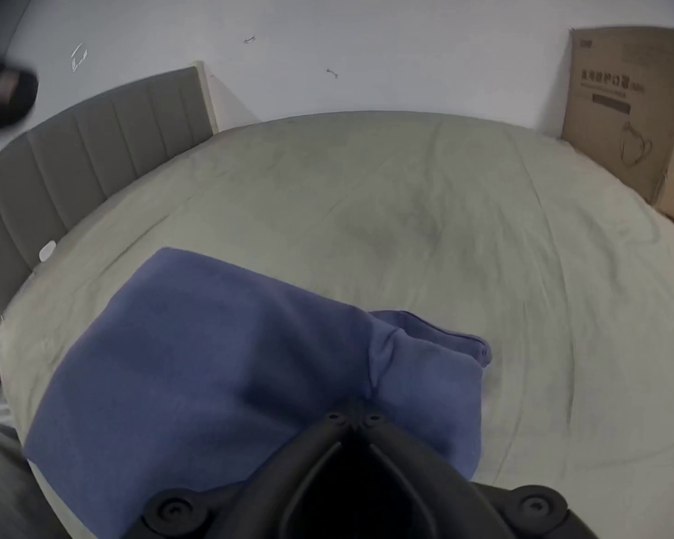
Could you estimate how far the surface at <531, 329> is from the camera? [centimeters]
I'd say 12.7cm.
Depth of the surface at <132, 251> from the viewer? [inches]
10.5in or so.
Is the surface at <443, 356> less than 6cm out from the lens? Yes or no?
No
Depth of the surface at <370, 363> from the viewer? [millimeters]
The surface at <370, 363> sits about 115mm away.
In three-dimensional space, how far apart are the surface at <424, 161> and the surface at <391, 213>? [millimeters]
The distance is about 176mm.
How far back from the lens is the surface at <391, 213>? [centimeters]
24.0cm from the camera.
